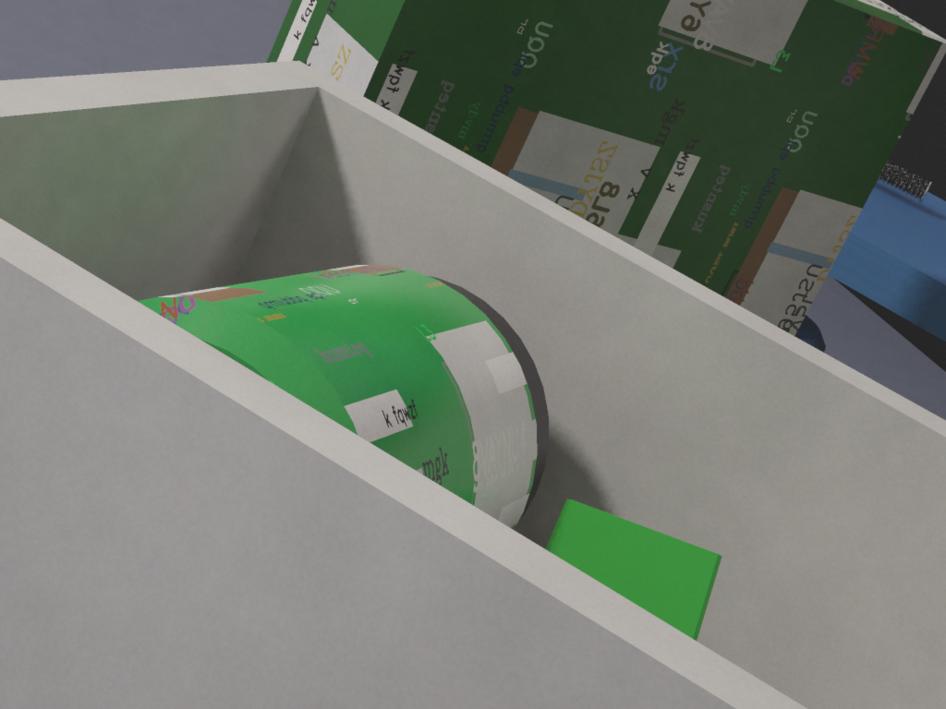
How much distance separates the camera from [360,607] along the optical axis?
0.979 ft

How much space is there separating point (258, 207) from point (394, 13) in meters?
0.066

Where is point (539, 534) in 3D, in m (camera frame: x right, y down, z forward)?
(0.016, 0.044, 0.491)

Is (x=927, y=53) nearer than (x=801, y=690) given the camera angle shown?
No

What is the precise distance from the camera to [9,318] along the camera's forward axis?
0.313 m

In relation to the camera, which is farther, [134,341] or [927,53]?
[927,53]

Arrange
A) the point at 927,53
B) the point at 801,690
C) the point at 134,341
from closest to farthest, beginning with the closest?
the point at 134,341
the point at 801,690
the point at 927,53

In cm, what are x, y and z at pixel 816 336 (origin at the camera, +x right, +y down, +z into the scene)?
(13.8, -0.7, 81.8)

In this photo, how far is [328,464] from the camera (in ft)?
0.973

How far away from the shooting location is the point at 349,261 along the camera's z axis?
19.59 inches

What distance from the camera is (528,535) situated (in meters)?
0.492

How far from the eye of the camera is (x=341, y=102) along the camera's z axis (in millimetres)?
491

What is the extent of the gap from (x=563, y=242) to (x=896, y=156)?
4066 mm

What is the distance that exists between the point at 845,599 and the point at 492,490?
97mm

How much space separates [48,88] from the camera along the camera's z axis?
1.310ft

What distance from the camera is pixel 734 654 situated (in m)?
0.477

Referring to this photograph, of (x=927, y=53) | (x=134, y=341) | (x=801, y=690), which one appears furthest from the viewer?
(x=927, y=53)

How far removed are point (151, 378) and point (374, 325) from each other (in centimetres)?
9.6

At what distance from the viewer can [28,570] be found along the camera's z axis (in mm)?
319

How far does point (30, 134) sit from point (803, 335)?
0.479 m

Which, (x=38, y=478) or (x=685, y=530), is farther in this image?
(x=685, y=530)

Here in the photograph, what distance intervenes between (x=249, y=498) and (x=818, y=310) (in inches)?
155.64

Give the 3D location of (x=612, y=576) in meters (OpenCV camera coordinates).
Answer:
(0.029, 0.047, 0.426)
